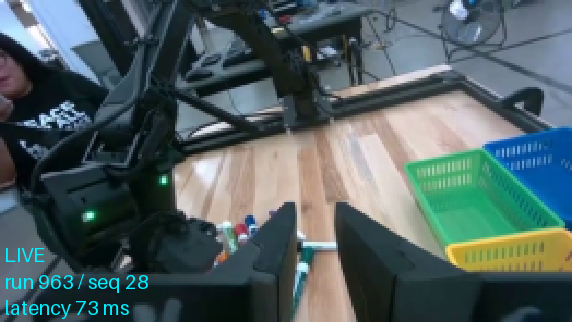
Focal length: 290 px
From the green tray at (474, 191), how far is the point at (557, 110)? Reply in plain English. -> roughly 2.275 m
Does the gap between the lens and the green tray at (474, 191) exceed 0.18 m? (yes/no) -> Yes.
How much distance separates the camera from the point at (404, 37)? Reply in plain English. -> It's about 3.858 m away.
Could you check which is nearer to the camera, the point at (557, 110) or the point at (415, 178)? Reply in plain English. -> The point at (415, 178) is nearer the lens.
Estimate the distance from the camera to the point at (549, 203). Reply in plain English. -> Somewhere near 0.368 m.
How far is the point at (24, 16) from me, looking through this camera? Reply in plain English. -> 3.255 m from the camera.
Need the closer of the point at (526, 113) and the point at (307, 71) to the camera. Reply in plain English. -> The point at (526, 113), I think.
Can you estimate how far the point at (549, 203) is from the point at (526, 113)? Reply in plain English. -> 0.231 m or so.
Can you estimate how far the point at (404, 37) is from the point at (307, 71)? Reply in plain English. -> My estimate is 3.836 m.
